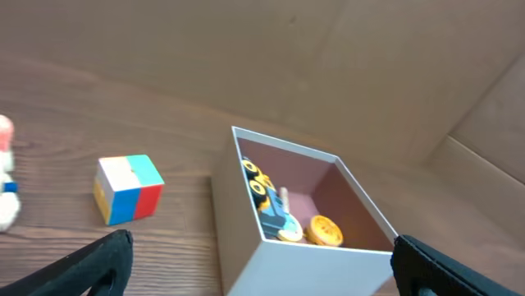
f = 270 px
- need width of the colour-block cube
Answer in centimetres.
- 7.0 centimetres
